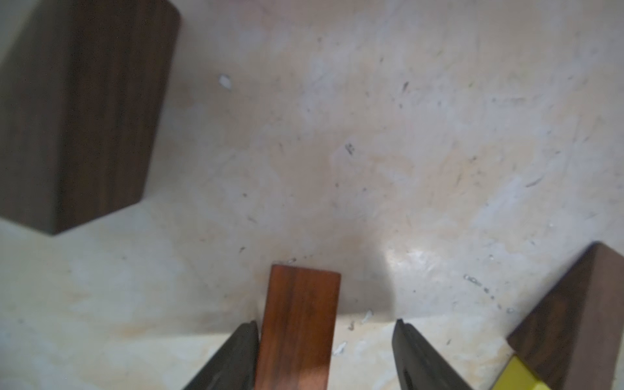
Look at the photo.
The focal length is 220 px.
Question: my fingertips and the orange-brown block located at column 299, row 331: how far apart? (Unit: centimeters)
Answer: 1.3

